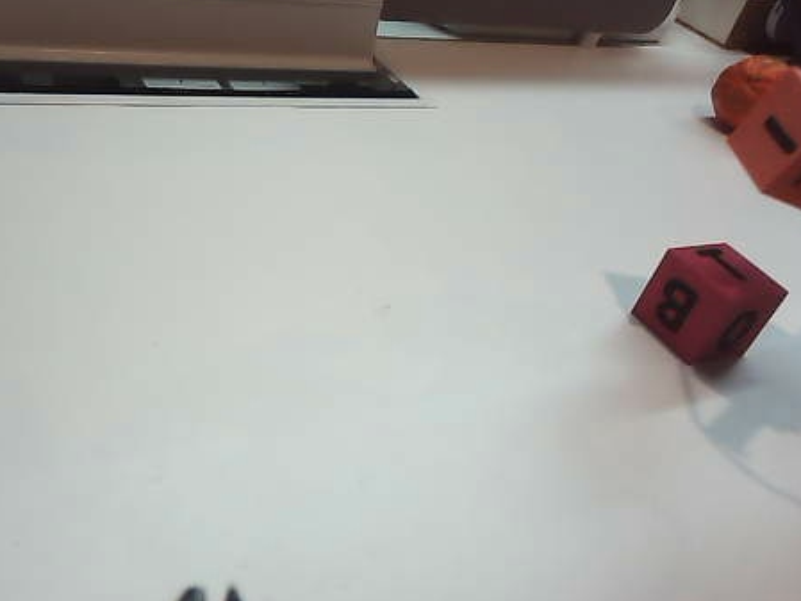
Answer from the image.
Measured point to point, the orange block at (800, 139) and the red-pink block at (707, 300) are 10.0 cm apart.
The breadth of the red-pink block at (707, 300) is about 7.2 cm.
